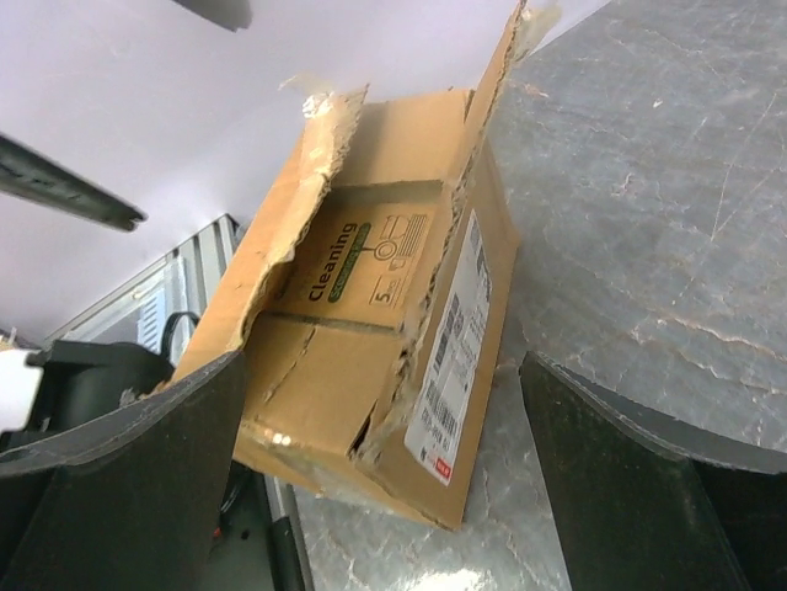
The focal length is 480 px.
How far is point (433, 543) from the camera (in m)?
0.271
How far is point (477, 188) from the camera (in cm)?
26.5
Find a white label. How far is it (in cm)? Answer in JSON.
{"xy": [433, 436], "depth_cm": 22.8}
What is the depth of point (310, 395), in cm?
19.8
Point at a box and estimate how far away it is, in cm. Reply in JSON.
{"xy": [362, 296], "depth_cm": 24.0}
